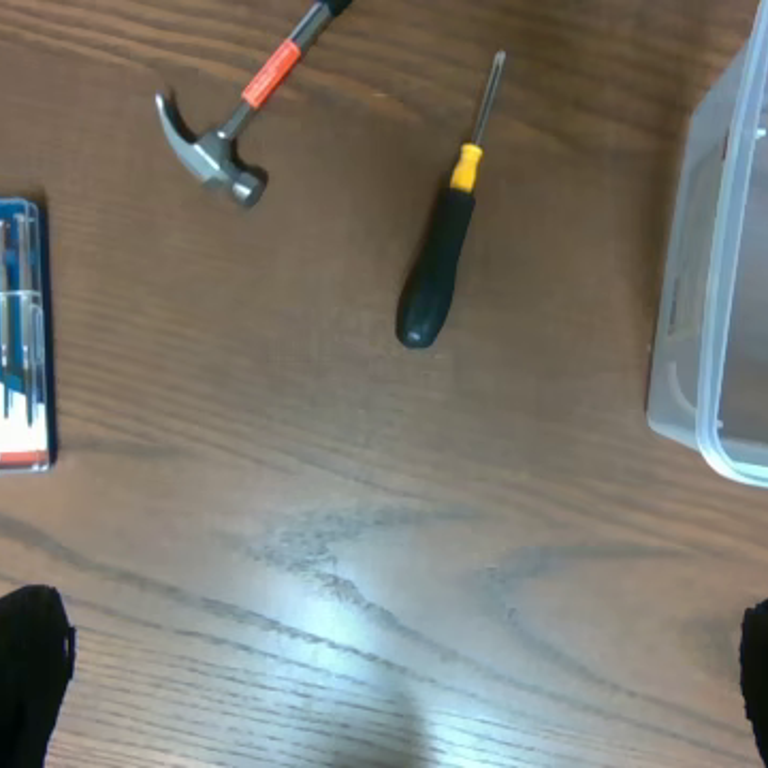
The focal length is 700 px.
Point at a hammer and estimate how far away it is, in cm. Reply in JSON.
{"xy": [205, 152], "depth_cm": 33.3}
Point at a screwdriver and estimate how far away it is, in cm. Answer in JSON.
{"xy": [429, 289], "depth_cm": 32.7}
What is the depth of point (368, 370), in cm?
33.7
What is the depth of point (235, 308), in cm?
33.8
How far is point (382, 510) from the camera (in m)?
0.336
